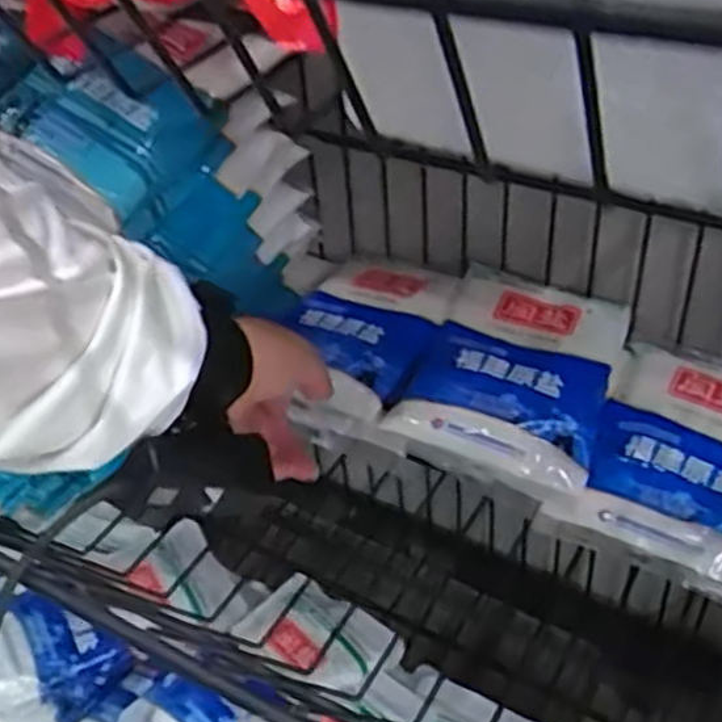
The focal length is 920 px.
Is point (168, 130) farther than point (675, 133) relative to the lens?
Yes

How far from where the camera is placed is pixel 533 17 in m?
0.166

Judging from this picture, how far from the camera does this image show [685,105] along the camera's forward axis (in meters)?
0.195

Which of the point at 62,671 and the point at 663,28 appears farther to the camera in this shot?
the point at 62,671

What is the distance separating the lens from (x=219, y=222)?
533 millimetres

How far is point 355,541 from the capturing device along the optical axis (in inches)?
34.88

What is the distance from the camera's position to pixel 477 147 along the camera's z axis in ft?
0.747

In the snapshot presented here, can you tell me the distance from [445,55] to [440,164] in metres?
0.416

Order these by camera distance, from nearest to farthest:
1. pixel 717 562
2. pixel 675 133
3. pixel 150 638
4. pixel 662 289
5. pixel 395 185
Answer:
pixel 675 133 < pixel 150 638 < pixel 717 562 < pixel 662 289 < pixel 395 185

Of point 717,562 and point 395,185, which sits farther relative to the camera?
point 395,185

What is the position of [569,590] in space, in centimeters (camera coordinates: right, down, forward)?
(17.7, 19.5, 78.3)

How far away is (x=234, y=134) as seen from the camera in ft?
1.741

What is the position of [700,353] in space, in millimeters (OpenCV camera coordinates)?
(210, -5, 571)

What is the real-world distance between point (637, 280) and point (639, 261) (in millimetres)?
14

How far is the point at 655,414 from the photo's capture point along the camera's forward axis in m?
0.535

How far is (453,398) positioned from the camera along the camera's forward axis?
540mm

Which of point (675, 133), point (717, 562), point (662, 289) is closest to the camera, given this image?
point (675, 133)

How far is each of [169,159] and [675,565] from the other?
1.122ft

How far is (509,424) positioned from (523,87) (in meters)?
0.352

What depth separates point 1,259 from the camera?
0.298 m

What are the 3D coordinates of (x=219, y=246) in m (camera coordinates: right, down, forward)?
(-0.083, -0.068, 0.541)

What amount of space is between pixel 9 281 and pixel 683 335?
16.69 inches

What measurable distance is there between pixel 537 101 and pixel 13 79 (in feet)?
1.365
